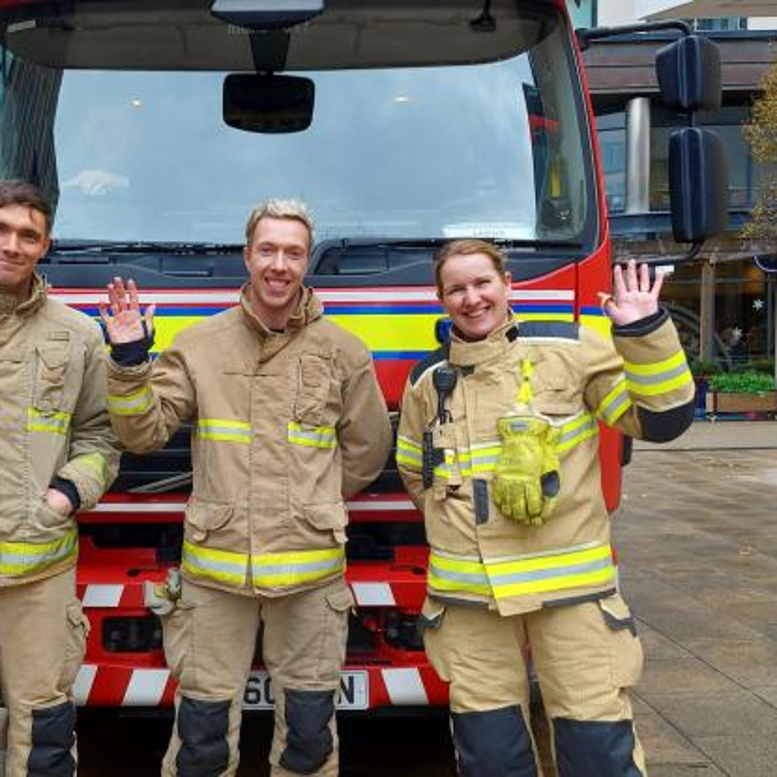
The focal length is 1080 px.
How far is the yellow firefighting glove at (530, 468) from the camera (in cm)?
267.2
